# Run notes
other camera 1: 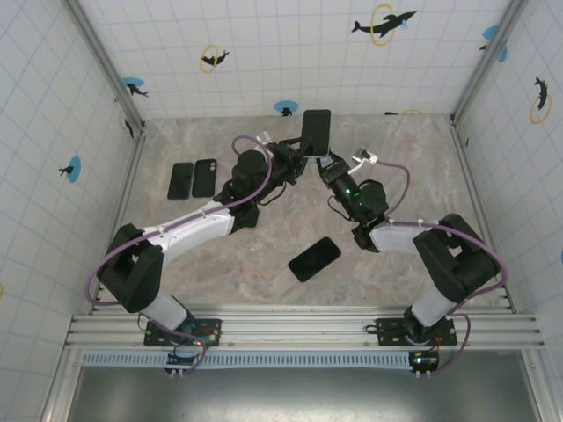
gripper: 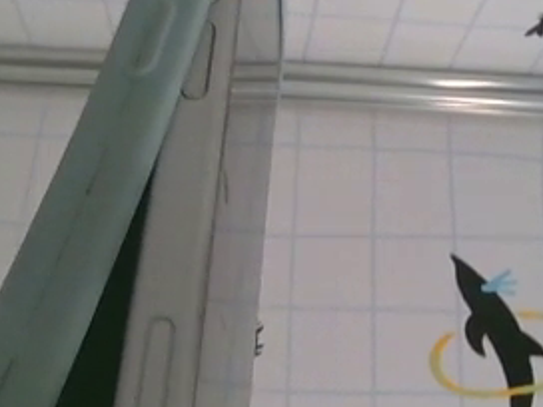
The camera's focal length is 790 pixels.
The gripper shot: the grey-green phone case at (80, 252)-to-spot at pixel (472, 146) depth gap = 27.2 inches
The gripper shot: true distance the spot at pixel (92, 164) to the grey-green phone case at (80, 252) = 0.4 inches
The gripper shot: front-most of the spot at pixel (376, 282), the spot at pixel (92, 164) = the spot at pixel (92, 164)
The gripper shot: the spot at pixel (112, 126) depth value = 3.5 inches
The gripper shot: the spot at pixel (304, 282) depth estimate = 28.1 inches
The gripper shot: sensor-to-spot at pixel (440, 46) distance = 29.0 inches
